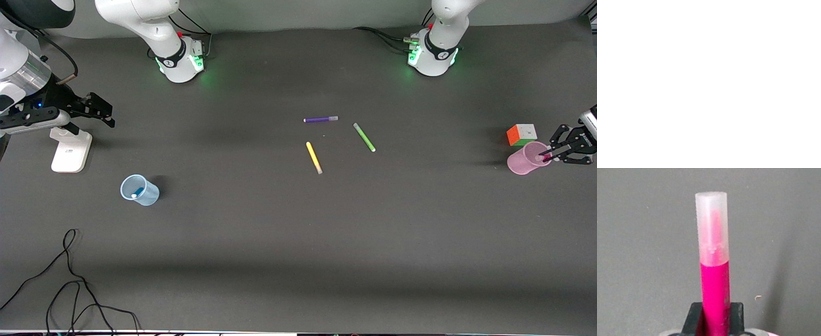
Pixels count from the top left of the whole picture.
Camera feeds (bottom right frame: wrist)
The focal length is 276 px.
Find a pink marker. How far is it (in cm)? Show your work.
Location: (715, 289)
Opposite edges: (701, 293), (729, 293)
Span in the image = 729 - 701 = 28 px
Actual span: about 1.4 cm
Depth = focal length * actual span / span in the image = 276 * 1.4 / 28 = 13.8 cm
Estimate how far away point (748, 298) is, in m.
0.312
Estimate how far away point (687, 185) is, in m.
0.373
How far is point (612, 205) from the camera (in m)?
0.359
